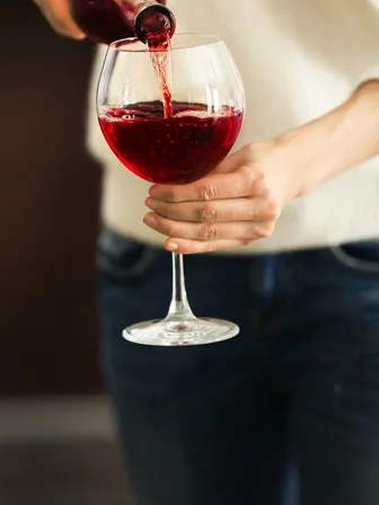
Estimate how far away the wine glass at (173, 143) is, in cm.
123.0
